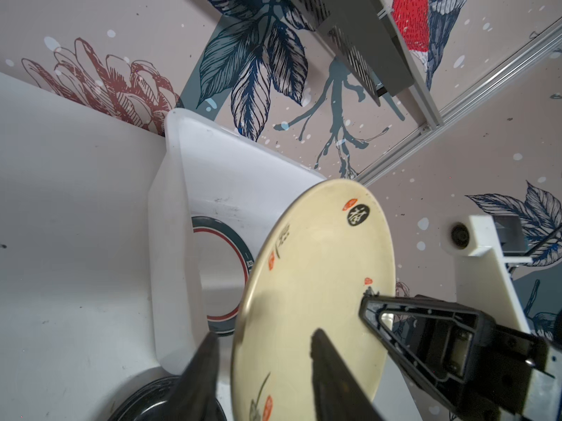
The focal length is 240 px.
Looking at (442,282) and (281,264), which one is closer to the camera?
(281,264)

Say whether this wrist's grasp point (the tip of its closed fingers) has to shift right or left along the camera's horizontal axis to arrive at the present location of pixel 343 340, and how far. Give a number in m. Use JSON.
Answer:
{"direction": "right", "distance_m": 0.053}

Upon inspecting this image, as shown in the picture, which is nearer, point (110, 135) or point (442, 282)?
point (110, 135)

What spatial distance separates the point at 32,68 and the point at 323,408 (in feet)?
1.774

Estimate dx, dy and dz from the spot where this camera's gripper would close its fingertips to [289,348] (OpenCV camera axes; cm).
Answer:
(1.2, 2.5, 4.5)

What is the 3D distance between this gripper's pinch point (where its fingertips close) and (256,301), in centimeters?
1.6

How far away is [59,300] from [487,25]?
906 mm

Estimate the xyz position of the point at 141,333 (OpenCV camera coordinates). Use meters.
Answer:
(-0.170, 0.139, 0.278)

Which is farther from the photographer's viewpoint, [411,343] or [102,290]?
[102,290]

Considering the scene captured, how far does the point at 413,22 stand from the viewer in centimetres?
49.8

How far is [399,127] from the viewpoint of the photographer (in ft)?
2.439

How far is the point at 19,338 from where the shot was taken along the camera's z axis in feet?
0.675

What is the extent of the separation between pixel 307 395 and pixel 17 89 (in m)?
0.510

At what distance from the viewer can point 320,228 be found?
0.497ft

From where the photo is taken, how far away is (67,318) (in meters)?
0.236

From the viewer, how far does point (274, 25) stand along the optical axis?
1.369 feet

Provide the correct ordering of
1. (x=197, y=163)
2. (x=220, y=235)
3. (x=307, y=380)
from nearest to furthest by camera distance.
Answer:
(x=307, y=380)
(x=197, y=163)
(x=220, y=235)

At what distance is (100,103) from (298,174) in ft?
1.302

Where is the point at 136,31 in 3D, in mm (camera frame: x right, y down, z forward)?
(-228, -263, 351)

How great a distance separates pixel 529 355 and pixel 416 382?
0.068m

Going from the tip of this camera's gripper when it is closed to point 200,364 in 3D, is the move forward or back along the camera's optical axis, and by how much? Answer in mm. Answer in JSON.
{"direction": "back", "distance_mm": 21}

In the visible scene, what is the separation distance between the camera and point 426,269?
70.7cm

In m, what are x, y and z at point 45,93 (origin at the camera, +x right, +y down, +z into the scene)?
(-0.371, -0.172, 0.341)

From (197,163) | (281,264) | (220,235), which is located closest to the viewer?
(281,264)

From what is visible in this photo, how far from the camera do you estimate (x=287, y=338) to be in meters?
0.138

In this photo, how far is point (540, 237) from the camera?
570 mm

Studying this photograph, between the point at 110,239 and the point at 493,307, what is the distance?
0.410m
